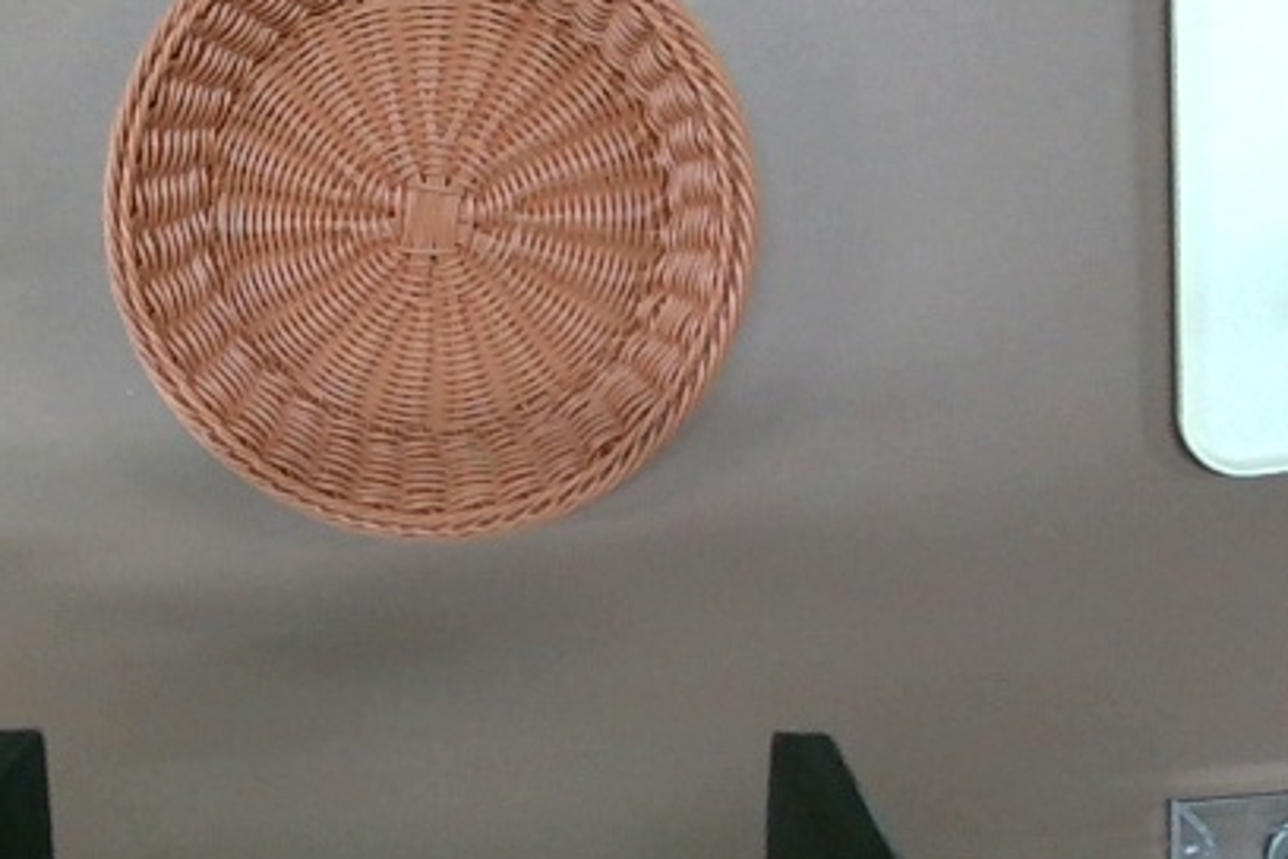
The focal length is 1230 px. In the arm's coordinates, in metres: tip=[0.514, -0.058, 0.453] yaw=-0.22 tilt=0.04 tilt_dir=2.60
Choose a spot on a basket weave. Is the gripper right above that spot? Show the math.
Basket weave: at (434, 172)
Spot straight below the gripper: (512, 328)
Offset right in the image ~ -0.036 m
Offset up in the image ~ 0.076 m
Image right, in the arm's axes = (cos(yaw), sin(yaw)) = (cos(-0.22), sin(-0.22)) = (0.976, -0.218)
Image up, in the arm's axes = (-sin(yaw), cos(yaw)) = (0.218, 0.976)
Move = offset right * image right + offset up * image up = -0.036 * (0.976, -0.218) + 0.076 * (0.218, 0.976) = (-0.019, 0.082) m
Goal = tip + move = (0.514, -0.058) + (-0.019, 0.082) = (0.495, 0.024) m
Distance to move = sqrt((-0.019)**2 + 0.082**2) = 0.084 m
Lined up (within 0.02 m)? 0.084 >= 0.02, so no
